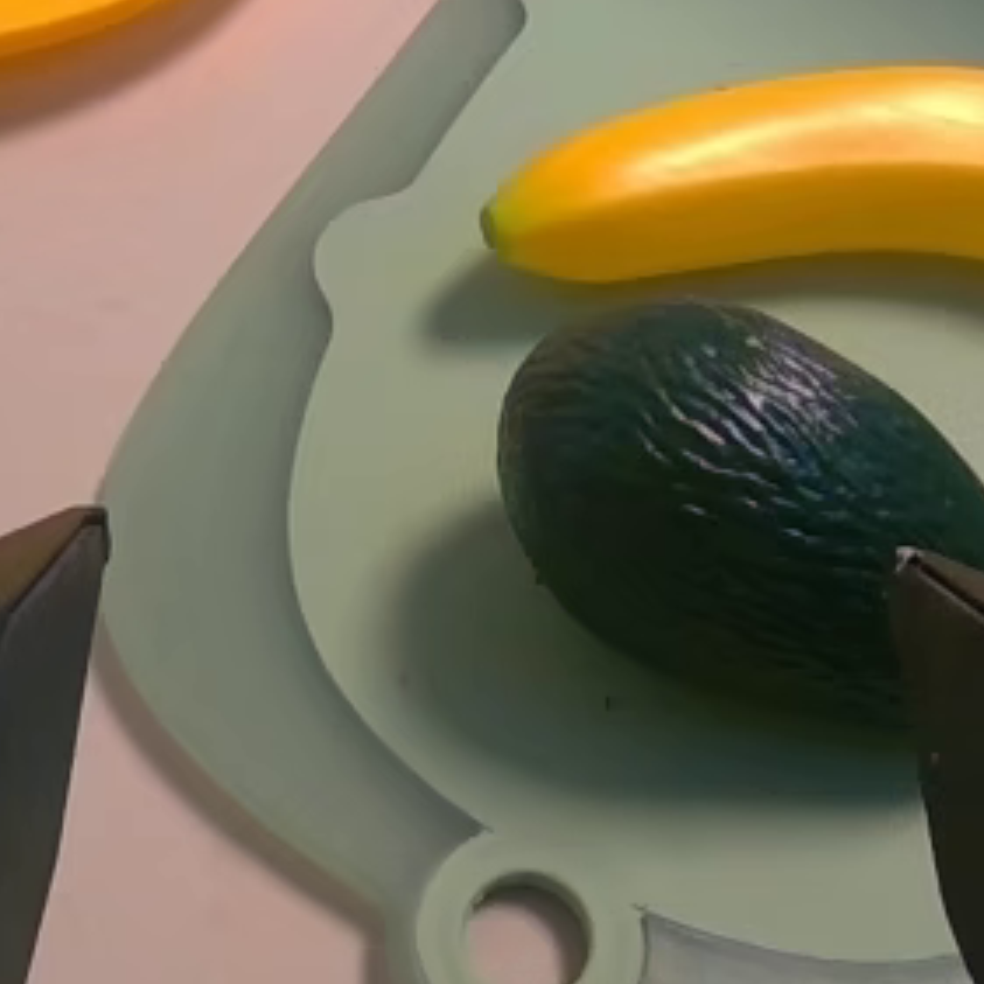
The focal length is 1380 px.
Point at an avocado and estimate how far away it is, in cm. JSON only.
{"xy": [716, 484], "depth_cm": 19.3}
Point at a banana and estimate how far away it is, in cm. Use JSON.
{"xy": [982, 166], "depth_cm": 26.1}
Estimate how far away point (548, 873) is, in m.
0.211
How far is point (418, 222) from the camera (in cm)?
29.1
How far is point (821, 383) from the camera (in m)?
0.200
